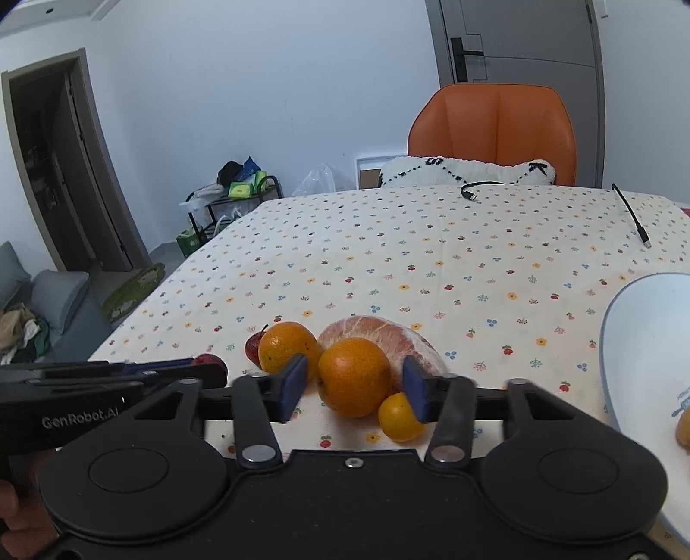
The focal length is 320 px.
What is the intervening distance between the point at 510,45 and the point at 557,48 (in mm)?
257

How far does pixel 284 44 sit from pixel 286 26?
0.113 metres

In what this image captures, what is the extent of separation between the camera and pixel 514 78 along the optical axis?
3.888 ft

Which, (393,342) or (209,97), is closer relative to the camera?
(393,342)

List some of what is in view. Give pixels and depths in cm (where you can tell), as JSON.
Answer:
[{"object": "small yellow citrus", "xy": [400, 417], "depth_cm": 14.5}, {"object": "white bowl", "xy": [638, 353]}, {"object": "peeled pomelo", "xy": [388, 338], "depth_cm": 19.2}]

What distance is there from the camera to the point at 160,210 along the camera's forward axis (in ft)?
7.377

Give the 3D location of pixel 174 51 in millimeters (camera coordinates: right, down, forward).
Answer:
(-1193, -1545, 1450)

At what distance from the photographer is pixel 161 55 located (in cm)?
147.7

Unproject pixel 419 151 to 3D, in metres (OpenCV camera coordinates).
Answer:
(0.181, -0.372, 0.834)

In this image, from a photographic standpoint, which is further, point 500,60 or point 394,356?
point 500,60

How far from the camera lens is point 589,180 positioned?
1344 millimetres

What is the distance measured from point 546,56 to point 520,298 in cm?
160.9

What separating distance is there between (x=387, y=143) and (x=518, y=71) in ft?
2.640

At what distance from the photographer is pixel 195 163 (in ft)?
6.327

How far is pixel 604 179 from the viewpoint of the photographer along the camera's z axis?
1.268m

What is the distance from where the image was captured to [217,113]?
1680 mm

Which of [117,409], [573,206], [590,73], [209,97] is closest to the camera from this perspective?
[117,409]

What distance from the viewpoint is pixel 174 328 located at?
0.273 meters
